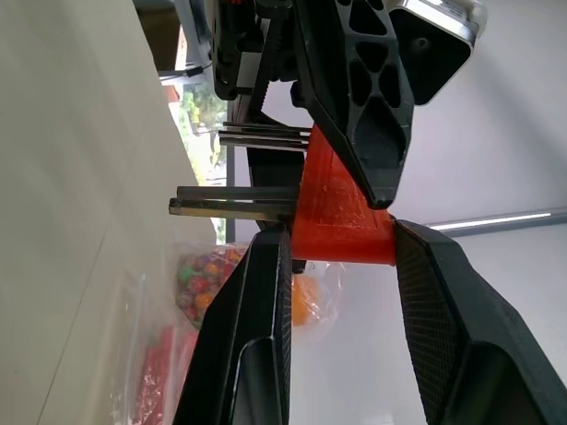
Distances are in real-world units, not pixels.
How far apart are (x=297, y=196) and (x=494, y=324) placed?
0.058 m

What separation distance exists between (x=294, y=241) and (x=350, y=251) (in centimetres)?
1.5

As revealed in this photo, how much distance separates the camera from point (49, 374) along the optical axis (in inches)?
9.96

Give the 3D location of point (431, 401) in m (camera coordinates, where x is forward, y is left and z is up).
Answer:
(0.069, -0.029, -0.036)

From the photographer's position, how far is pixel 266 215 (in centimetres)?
10.7

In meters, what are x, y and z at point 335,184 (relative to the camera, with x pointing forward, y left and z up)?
(0.098, -0.014, 0.008)

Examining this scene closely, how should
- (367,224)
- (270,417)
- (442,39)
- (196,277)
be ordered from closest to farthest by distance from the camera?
(270,417) → (367,224) → (442,39) → (196,277)

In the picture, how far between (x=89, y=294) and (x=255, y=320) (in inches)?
12.16

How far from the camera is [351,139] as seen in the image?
0.088 m

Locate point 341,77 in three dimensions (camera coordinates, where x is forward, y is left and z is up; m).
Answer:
(0.083, -0.013, 0.031)

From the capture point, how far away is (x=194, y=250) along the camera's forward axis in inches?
21.66

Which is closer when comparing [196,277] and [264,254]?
[264,254]

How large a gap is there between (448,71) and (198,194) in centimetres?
10.6

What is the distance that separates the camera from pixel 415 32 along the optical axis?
127 mm

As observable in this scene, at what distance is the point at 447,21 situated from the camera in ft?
0.410

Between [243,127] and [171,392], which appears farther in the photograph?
[171,392]

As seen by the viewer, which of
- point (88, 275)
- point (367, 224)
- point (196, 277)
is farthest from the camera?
point (196, 277)

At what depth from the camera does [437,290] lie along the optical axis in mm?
68

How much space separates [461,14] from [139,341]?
15.05 inches

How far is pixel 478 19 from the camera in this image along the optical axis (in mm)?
130

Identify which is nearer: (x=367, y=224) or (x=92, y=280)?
(x=367, y=224)

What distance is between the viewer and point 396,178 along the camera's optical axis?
90 millimetres

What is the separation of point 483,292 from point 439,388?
19 millimetres
